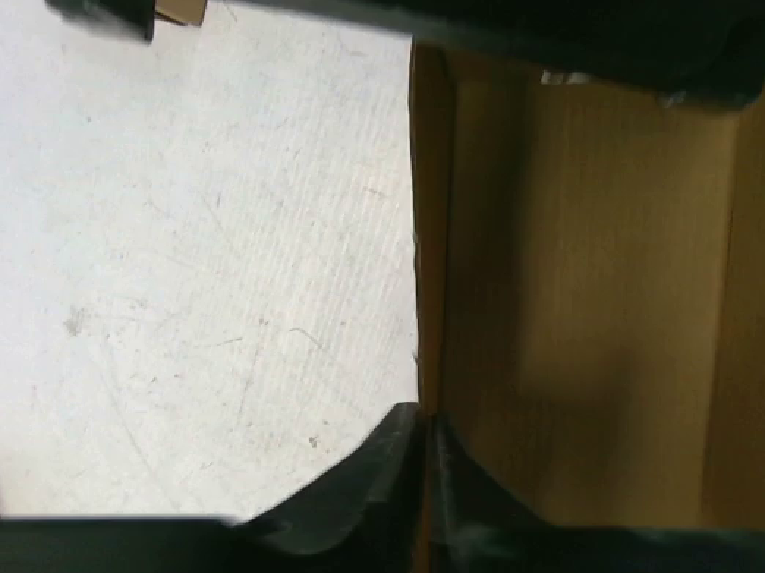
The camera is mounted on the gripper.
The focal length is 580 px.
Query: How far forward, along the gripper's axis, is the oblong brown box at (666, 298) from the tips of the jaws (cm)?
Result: 4.4 cm
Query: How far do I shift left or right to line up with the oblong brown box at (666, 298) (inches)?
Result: 2.8 in right
